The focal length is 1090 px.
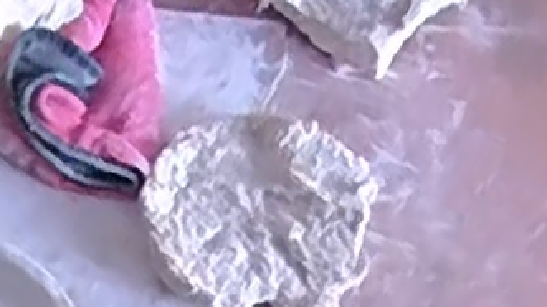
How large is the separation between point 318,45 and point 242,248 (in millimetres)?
156

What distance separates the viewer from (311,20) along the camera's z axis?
645 millimetres

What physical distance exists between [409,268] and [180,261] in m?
0.12

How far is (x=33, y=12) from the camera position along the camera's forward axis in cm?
59.8

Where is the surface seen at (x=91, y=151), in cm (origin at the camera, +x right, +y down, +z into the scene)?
(-9.7, -0.1, 57.8)

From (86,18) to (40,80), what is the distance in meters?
0.06

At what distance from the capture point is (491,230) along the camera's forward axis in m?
0.60

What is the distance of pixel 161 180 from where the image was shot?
0.58 meters

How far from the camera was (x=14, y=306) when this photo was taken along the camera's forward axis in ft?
1.60

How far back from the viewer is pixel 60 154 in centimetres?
57.6

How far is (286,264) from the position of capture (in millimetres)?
557

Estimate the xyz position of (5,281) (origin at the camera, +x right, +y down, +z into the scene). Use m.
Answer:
(-0.123, 0.059, 0.493)

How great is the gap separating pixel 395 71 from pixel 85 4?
19.0 centimetres

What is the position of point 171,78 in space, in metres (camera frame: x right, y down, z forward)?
(-0.061, -0.044, 0.642)

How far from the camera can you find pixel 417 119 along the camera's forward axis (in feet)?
2.11

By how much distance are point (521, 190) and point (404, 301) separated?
0.10m

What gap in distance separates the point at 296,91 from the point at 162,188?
0.11 m

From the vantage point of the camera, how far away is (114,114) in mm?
606
